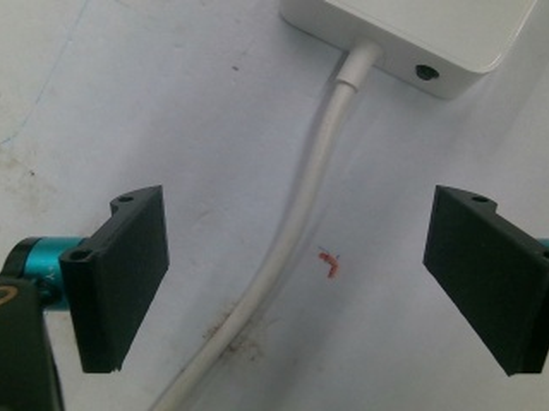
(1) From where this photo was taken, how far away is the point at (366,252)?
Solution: 6.2 in, roughly.
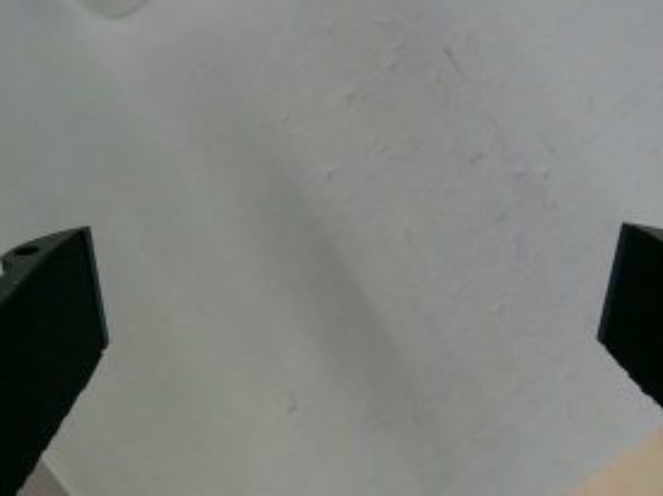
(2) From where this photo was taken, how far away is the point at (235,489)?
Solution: 8.6 in, roughly.
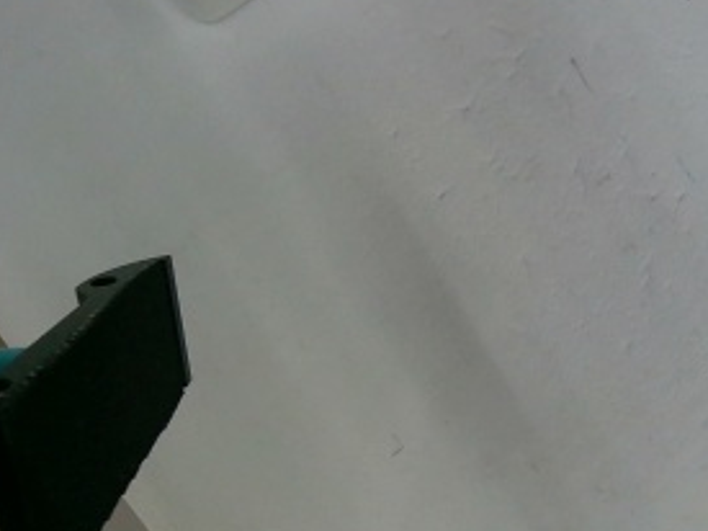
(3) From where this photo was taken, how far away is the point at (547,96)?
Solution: 8.0 in, roughly.
